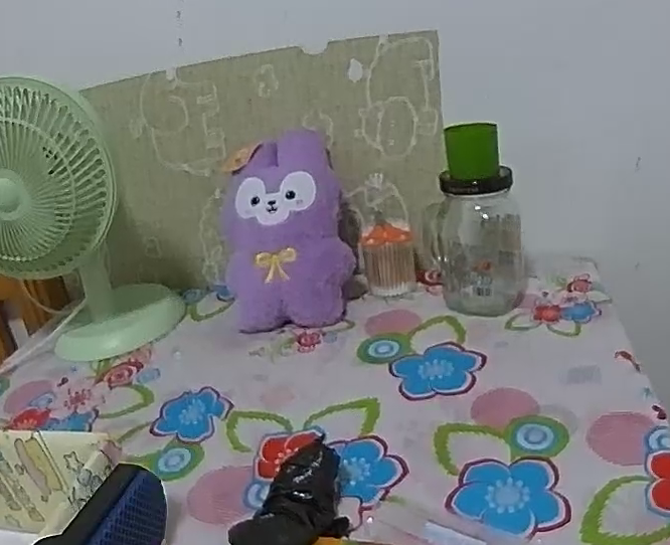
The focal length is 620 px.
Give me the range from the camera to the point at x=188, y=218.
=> Looking through the camera, the point at x=188, y=218 is about 0.792 metres away.
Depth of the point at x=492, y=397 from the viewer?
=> The image puts the point at x=492, y=397 at a depth of 0.483 metres.
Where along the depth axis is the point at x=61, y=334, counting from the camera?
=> The scene depth at the point at x=61, y=334 is 0.701 metres.
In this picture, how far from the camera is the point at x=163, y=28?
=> The point at x=163, y=28 is at a depth of 0.701 metres.
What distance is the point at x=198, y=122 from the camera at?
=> The camera sees the point at x=198, y=122 at a depth of 0.741 metres.
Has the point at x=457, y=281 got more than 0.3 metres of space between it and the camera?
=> yes
